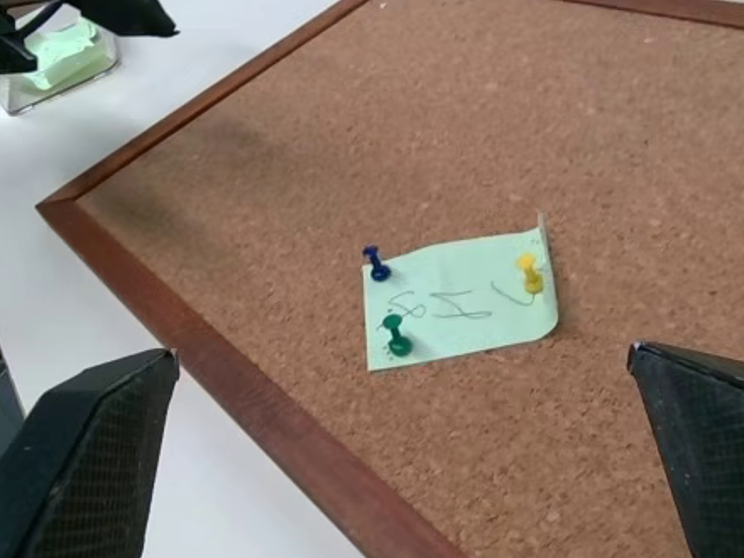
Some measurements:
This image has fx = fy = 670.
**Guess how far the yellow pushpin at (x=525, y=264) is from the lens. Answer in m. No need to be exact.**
0.22 meters

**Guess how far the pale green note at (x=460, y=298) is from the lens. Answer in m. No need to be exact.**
0.23 meters

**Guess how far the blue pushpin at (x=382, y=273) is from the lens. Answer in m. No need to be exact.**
0.25 meters

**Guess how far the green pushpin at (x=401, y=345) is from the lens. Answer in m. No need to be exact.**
0.23 meters

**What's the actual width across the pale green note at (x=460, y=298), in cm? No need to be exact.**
7 centimeters

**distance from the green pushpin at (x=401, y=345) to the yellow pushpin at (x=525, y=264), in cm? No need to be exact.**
5 centimeters

